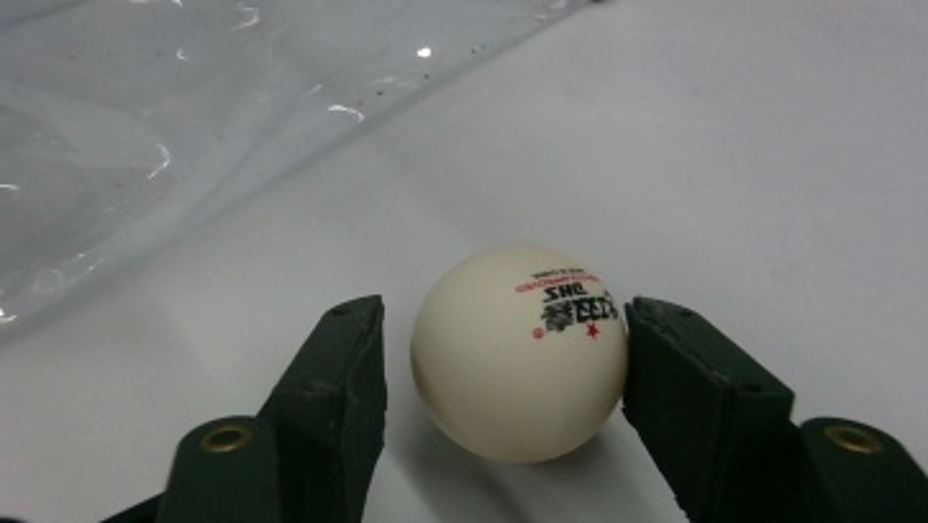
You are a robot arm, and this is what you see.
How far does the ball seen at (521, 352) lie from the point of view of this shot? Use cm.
It's roughly 7.6 centimeters from the lens.
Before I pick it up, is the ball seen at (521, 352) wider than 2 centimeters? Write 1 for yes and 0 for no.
1
